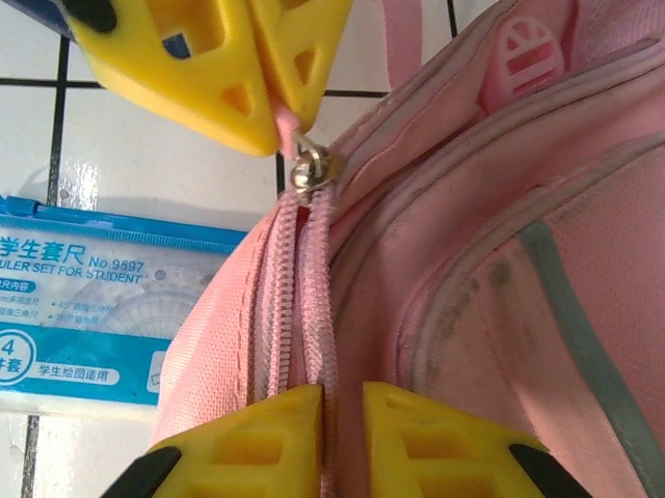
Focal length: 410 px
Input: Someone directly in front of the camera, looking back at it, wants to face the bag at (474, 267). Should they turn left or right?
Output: left
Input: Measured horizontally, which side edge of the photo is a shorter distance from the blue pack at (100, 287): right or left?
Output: left
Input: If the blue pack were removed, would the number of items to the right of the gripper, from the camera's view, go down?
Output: no
